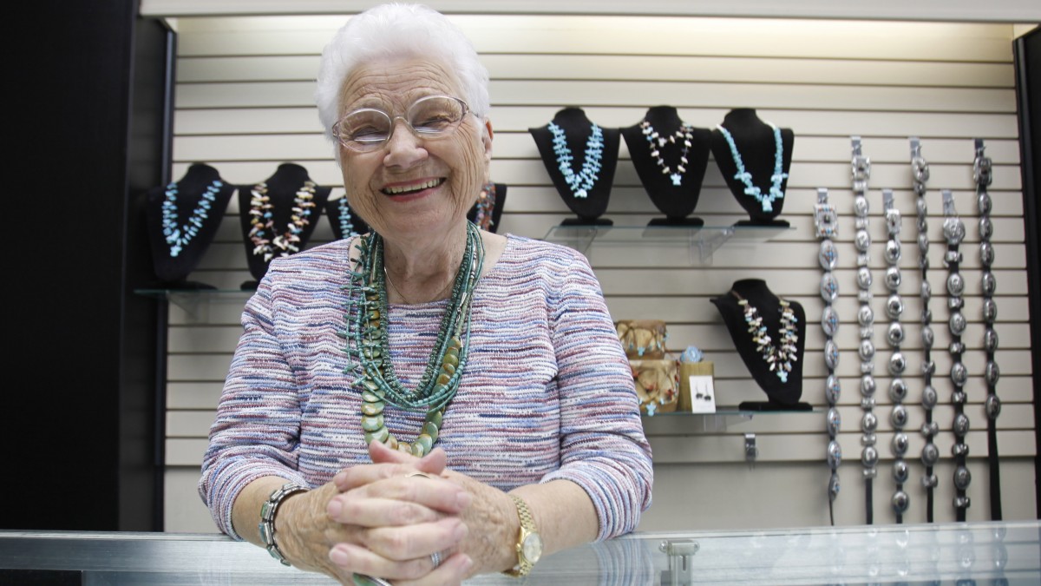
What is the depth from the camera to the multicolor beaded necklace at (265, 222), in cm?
237.7
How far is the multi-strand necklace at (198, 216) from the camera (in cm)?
238.1
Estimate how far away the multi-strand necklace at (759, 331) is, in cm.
243.6
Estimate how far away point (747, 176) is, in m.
2.449
